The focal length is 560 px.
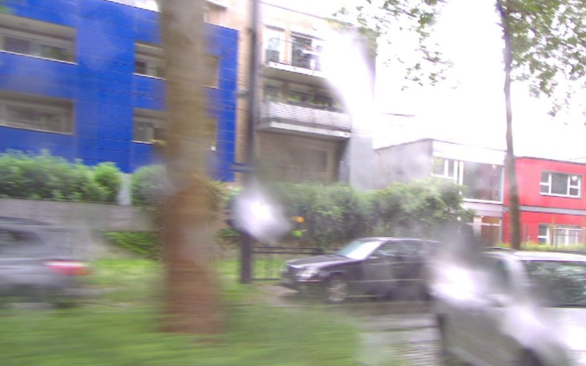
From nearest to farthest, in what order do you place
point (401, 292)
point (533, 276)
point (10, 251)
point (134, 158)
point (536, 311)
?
point (536, 311), point (533, 276), point (10, 251), point (401, 292), point (134, 158)

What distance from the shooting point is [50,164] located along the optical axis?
2090 cm

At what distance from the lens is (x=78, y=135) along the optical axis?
944 inches

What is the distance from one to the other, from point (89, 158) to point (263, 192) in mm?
6848

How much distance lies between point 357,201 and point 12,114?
1452 centimetres

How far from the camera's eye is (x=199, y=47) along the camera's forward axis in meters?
4.59

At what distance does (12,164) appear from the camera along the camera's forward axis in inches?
802

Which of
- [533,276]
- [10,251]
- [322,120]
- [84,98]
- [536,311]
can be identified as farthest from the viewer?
[322,120]

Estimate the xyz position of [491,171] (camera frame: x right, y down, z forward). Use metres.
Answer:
(14.34, -0.83, 39.46)

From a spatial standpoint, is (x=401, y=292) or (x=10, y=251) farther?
(x=401, y=292)

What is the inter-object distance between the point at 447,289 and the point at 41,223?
508 centimetres

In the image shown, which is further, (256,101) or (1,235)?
(256,101)

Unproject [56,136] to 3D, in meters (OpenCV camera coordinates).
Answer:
(-9.40, -1.72, 23.69)

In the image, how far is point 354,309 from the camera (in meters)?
5.97

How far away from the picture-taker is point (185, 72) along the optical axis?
454 cm

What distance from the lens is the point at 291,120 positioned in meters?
28.8

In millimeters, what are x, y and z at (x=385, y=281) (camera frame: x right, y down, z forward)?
(2350, 2414, 13907)

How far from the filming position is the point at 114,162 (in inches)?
865

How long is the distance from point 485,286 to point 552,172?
135ft

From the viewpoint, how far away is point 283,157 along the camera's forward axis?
28085 mm

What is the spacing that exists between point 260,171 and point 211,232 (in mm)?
19533

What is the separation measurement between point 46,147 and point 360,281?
13.4 m

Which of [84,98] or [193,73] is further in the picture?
[84,98]
